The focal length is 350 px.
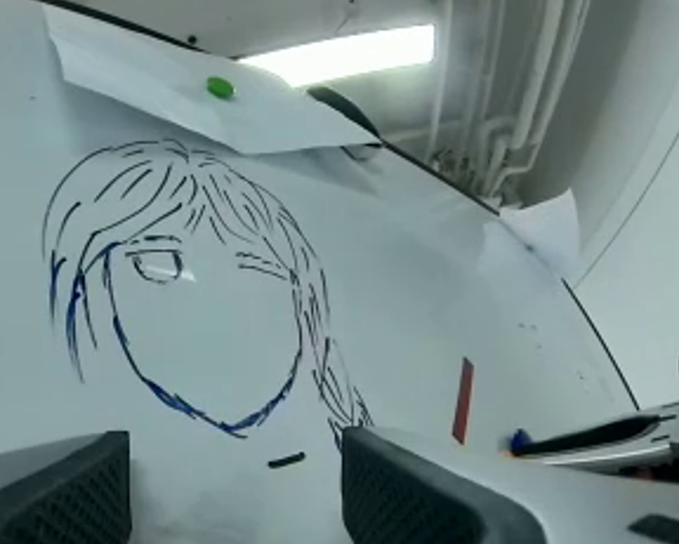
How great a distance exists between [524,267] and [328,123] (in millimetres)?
475

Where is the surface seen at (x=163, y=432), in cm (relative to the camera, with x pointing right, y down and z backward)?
(-5.5, 5.4, -10.2)

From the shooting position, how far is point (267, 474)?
11.8 cm

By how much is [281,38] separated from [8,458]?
2509mm

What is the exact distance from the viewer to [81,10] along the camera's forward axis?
248mm

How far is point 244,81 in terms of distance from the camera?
1.136ft

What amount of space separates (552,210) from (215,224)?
800 mm

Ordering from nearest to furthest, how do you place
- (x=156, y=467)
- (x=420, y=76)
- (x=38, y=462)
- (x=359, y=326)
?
(x=38, y=462), (x=156, y=467), (x=359, y=326), (x=420, y=76)

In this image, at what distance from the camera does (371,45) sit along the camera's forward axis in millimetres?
1498

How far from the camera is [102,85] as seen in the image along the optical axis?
146 millimetres

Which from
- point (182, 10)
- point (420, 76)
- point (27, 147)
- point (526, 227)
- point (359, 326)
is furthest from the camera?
point (420, 76)

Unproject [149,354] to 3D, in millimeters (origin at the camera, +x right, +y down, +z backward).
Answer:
(-67, 31, -114)

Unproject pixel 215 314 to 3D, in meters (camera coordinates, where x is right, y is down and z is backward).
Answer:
(-0.052, 0.019, -0.146)

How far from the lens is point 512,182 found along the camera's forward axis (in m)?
2.87

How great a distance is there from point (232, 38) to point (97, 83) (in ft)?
7.51

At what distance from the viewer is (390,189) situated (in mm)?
412

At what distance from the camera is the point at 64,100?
162mm

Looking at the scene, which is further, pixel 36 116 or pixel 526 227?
pixel 526 227

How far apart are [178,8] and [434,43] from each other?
1.45 m

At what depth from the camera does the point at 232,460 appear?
11.2 centimetres

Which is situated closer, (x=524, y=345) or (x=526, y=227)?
(x=524, y=345)

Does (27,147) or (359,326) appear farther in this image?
(359,326)

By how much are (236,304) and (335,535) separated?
10.5 centimetres
